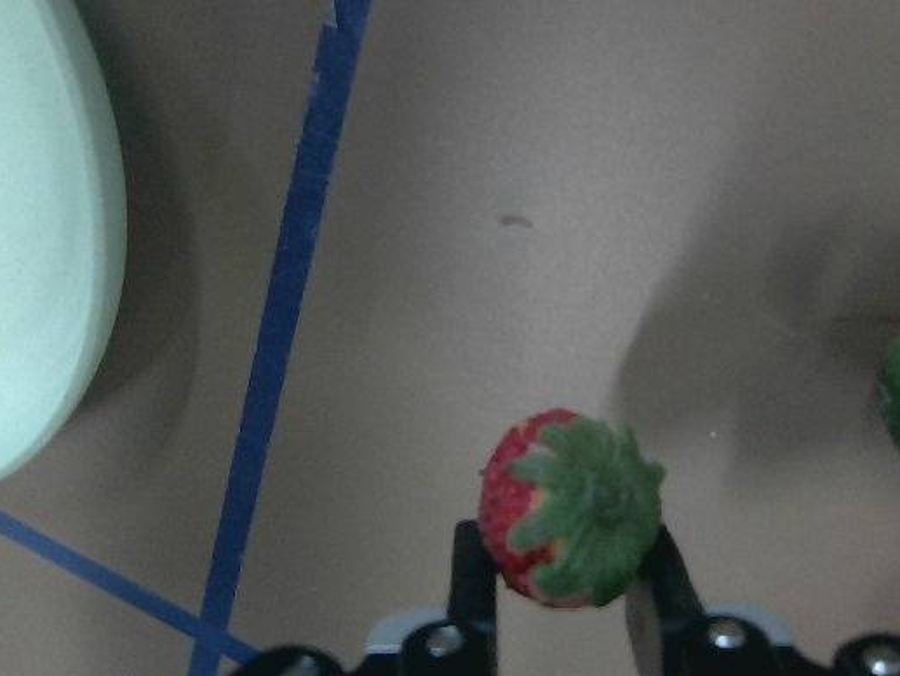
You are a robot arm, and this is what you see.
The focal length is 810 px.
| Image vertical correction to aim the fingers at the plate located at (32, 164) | up |
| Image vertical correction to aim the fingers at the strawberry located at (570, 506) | up |
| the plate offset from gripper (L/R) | left 0.13m |
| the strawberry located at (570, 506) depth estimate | 0.13m |
